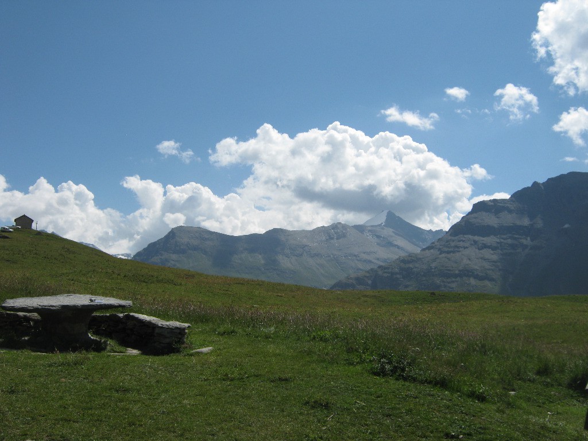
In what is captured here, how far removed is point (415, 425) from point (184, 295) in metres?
34.6

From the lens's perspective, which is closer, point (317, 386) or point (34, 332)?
point (317, 386)

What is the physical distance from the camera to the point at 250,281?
218ft

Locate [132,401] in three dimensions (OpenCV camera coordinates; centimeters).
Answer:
(-429, 481, 1134)

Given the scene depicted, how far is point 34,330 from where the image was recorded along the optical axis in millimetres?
18328

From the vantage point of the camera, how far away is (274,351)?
1794cm

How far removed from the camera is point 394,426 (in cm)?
1062

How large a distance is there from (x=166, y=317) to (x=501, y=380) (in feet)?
58.9

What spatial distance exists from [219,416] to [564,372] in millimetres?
14412

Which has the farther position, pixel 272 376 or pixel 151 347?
pixel 151 347

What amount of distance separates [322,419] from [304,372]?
12.6 feet

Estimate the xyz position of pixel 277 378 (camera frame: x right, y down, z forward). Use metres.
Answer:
(-0.55, 5.15, 13.96)

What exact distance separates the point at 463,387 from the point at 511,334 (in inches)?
640

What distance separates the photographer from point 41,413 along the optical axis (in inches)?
401

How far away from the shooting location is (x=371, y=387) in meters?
13.3

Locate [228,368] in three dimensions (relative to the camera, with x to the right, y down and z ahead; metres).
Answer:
(-2.24, 5.11, 14.70)

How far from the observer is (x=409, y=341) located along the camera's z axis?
1931cm

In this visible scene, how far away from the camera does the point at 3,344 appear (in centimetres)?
1645

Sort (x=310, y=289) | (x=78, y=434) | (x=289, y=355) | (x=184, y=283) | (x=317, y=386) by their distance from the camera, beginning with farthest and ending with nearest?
(x=310, y=289) → (x=184, y=283) → (x=289, y=355) → (x=317, y=386) → (x=78, y=434)

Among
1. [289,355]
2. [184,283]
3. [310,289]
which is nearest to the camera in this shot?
[289,355]

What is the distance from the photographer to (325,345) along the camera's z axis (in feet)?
62.8

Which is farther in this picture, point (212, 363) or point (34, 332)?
point (34, 332)

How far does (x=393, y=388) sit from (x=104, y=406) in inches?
327
